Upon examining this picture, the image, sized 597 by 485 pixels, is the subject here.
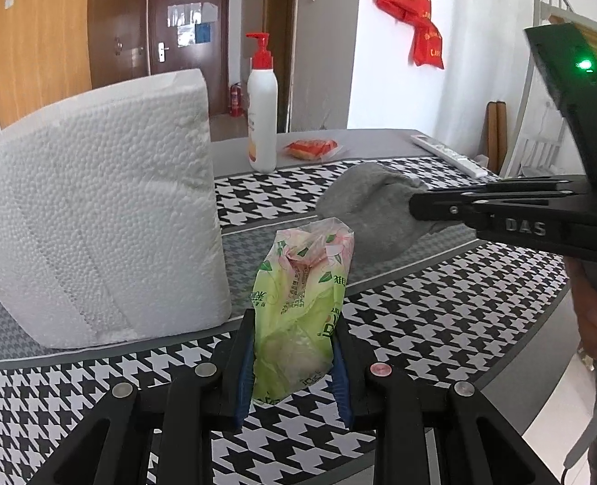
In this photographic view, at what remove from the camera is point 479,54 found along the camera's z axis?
1373mm

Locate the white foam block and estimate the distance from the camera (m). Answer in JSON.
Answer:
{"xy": [98, 228], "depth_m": 0.141}

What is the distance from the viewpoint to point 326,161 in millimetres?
466

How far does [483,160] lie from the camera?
1.852 m

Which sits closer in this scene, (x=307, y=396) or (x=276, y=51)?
(x=307, y=396)

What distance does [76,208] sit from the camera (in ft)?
0.415

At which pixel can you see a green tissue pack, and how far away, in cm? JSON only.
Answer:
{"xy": [299, 315], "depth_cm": 9.9}

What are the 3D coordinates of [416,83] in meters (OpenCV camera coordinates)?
(0.722, -0.961, 1.398)

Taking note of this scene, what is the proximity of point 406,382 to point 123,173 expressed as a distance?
6.34 inches

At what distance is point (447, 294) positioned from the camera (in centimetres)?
24.8

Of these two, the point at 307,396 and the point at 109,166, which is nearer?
the point at 109,166

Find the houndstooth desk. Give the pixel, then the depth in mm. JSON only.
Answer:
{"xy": [450, 319], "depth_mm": 224}

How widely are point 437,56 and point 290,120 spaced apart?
4.033ft

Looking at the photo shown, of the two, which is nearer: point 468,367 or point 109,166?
point 109,166

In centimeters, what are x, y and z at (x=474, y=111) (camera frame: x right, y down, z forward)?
(137.8, -102.1, 170.4)

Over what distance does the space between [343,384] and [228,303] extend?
155 mm

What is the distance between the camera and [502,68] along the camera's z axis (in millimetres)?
1510

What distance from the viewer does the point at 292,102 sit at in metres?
1.986

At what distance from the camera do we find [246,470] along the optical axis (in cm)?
12.8

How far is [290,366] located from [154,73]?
12.730 feet
